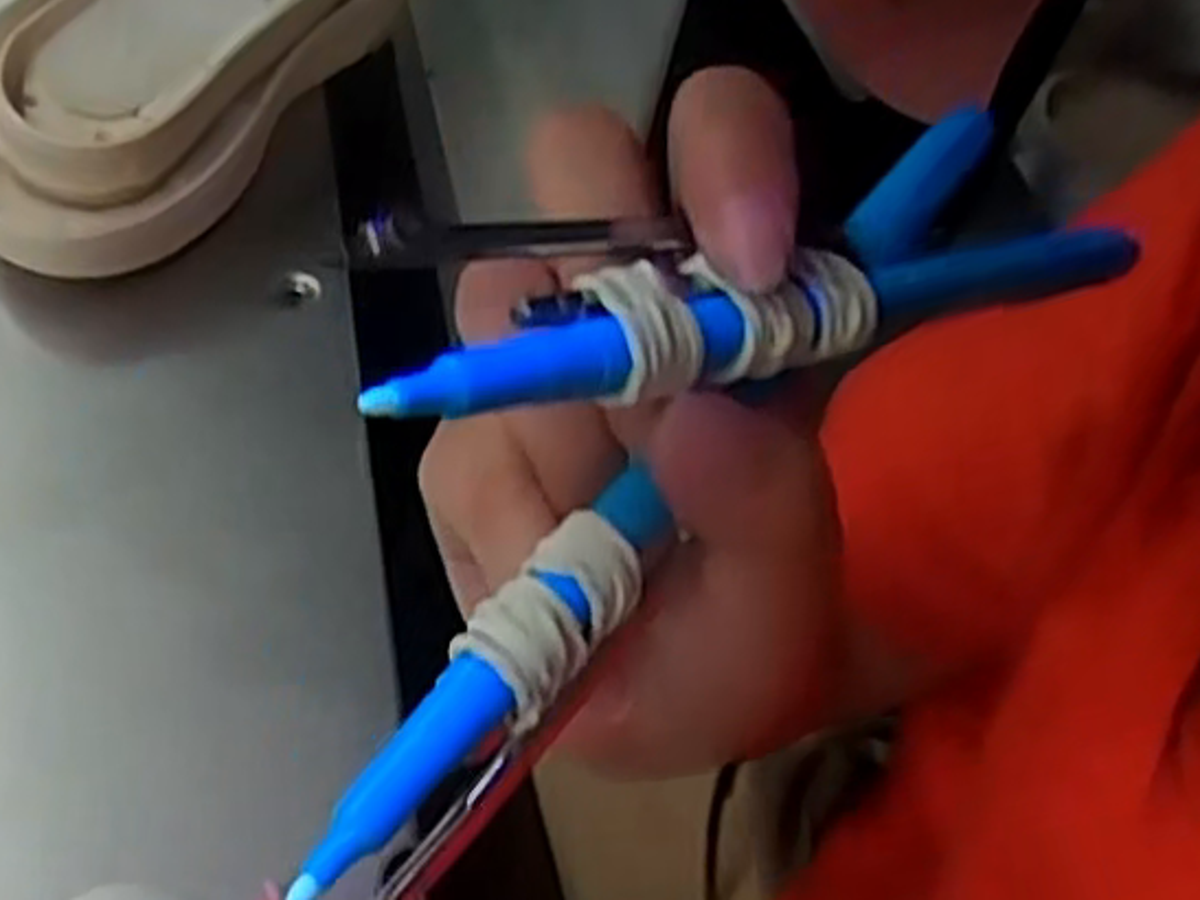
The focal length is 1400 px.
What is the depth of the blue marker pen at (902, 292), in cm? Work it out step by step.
Edge pixels: (356, 405), (1139, 251)
Actual span across the line of sight ≈ 11.1 cm
Span in the image = √((1139 − 356)² + (405 − 251)²) = 798 px
Depth = focal length × actual span ÷ span in the image = 1400 × 11.1 ÷ 798 = 19.5 cm
